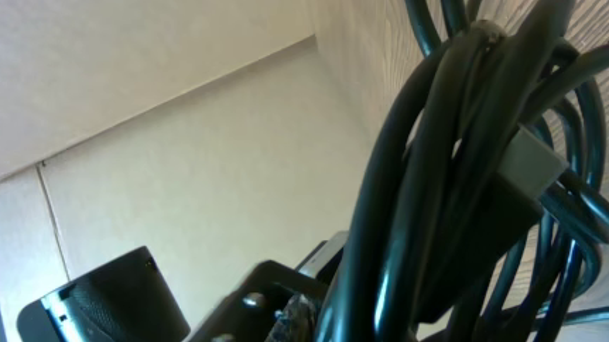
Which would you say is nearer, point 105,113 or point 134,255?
point 134,255

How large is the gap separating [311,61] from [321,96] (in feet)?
0.28

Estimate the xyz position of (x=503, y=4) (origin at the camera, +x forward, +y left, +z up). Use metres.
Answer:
(0.275, -0.127, 0.106)

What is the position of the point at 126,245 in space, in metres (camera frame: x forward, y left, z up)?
(0.980, 0.356, -0.149)

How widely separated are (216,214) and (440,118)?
3.005 ft

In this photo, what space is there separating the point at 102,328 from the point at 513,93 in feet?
0.76

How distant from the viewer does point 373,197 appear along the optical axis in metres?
0.08

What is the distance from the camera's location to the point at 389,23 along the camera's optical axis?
490mm

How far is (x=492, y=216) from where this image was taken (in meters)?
0.09

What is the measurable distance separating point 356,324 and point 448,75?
47mm

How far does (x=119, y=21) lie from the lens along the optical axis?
0.70 m

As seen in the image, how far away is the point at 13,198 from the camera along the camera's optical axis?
104.7 centimetres

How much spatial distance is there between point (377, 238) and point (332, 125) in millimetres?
916

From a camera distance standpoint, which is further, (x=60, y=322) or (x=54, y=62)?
(x=54, y=62)

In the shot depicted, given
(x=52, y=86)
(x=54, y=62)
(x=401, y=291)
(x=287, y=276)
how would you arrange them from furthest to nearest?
(x=52, y=86) > (x=54, y=62) > (x=287, y=276) > (x=401, y=291)

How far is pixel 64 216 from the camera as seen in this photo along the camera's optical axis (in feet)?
3.35

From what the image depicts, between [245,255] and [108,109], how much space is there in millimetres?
375

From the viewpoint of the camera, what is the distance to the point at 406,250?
7.2 centimetres

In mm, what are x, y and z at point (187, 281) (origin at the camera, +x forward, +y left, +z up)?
(942, 226, -217)

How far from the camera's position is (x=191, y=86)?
0.94 meters

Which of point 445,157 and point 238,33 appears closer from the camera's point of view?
point 445,157

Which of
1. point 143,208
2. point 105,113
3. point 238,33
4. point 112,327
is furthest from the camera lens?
point 143,208

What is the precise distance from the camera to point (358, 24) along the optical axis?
609 millimetres
